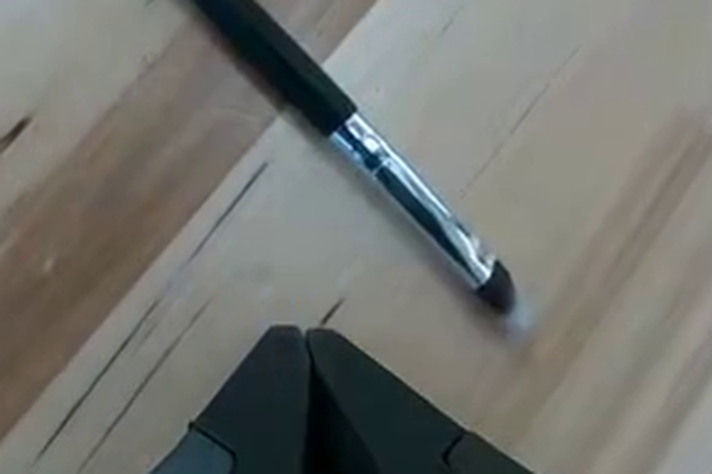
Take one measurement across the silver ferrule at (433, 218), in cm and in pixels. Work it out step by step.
Actual size ~ 3.0 cm
Edge pixels: (344, 125), (489, 275)
Size in the image = sqrt((489 - 344)**2 + (275 - 125)**2) = 209 px
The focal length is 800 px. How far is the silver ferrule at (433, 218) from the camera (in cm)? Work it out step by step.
Distance = focal length * actual size / size in the image = 800 * 3.0 / 209 = 11.5 cm
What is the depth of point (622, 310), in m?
0.119
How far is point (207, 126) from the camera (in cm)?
10.7
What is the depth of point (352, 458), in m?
0.077
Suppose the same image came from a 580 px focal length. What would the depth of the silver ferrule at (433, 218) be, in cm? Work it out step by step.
Distance = focal length * actual size / size in the image = 580 * 3.0 / 209 = 8.3 cm
